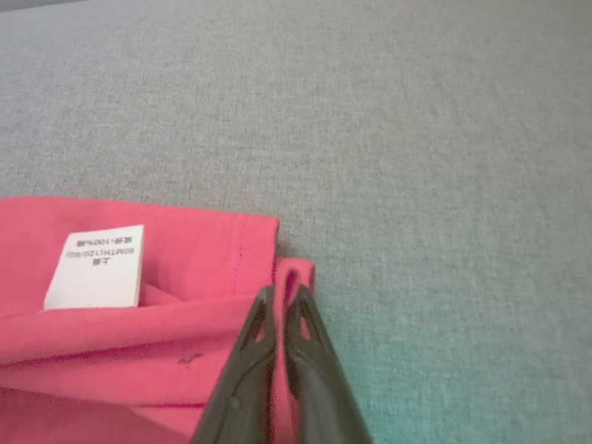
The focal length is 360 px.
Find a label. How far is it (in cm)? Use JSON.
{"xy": [99, 267], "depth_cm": 11.1}
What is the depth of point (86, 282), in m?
0.11
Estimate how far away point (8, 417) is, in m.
0.12
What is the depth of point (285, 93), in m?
0.20
